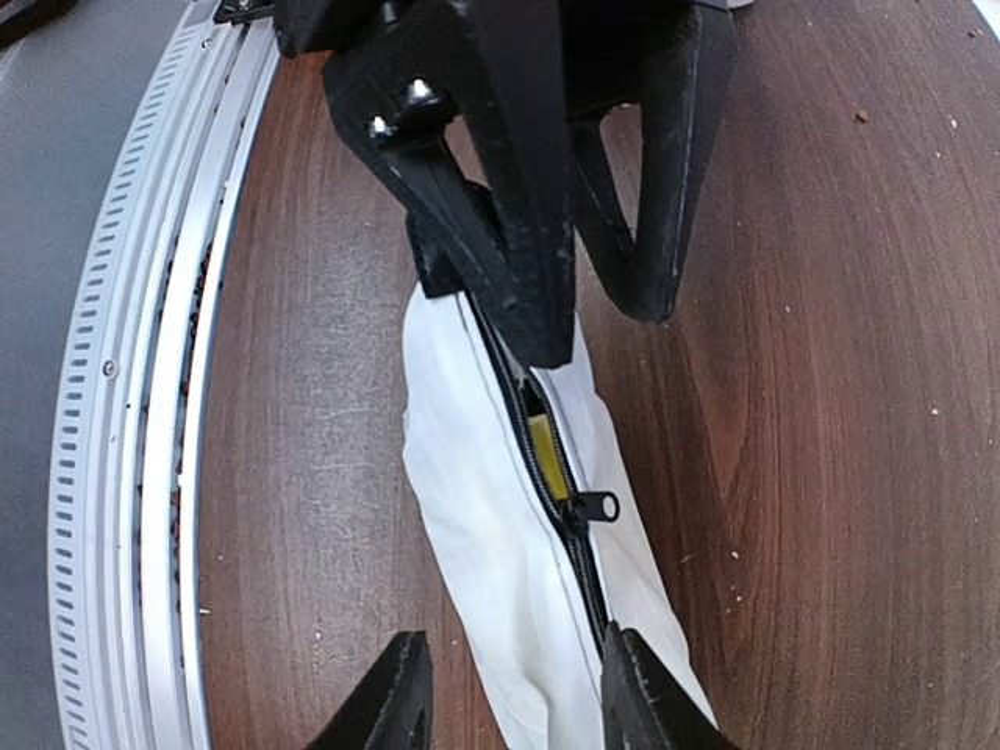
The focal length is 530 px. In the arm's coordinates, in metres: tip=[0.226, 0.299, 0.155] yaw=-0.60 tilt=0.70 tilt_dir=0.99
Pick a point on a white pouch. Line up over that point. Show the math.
White pouch: pixel (539, 574)
Going straight down, the gripper lands at: (518, 625)
Gap right in the picture ≈ 0.005 m
Gap up in the picture ≈ 0.013 m
Picture right, in the arm's axes = (cos(yaw), sin(yaw)) = (cos(-0.60), sin(-0.60)) = (0.825, -0.565)
Picture up, in the arm's axes = (-sin(yaw), cos(yaw)) = (0.565, 0.825)
Move = gap right × picture right + gap up × picture up = 0.005 × (0.825, -0.565) + 0.013 × (0.565, 0.825) = (0.011, 0.008) m
Target = tip + move = (0.226, 0.299) + (0.011, 0.008) = (0.237, 0.307) m
Distance to move = √(0.011² + 0.008²) = 0.014 m
Lined up already (within 0.02 m)? 0.014 < 0.02, so yes
